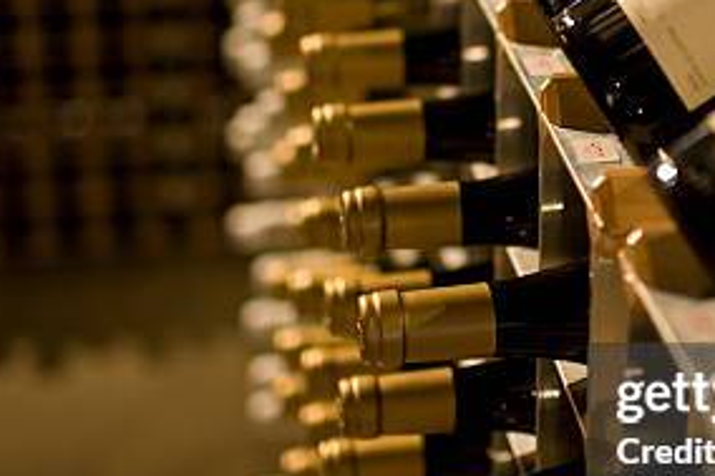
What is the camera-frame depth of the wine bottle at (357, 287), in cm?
82.1
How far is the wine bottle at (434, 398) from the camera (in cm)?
72.9
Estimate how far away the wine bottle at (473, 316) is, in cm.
74.0
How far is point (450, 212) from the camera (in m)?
0.818
